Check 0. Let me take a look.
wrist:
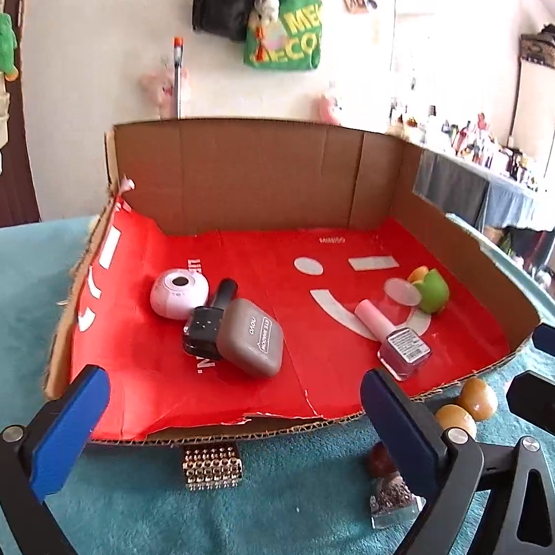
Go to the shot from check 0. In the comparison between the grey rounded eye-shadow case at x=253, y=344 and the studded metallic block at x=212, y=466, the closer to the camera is the studded metallic block.
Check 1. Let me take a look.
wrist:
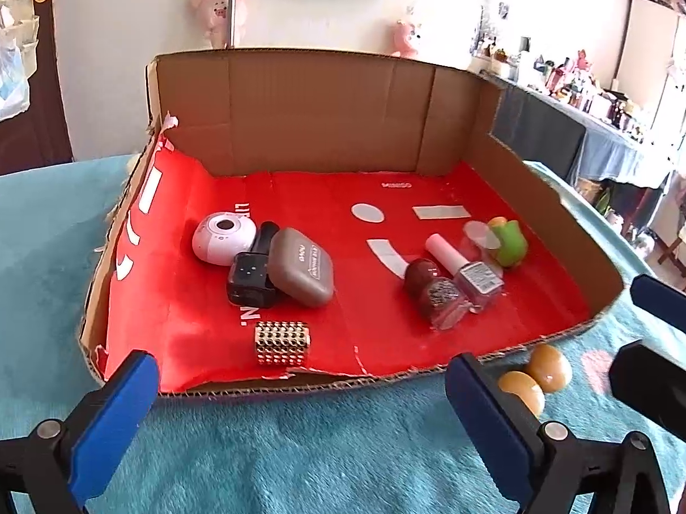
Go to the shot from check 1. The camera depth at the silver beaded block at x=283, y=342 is 0.19 m.
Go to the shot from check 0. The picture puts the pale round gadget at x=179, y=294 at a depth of 0.24 m.
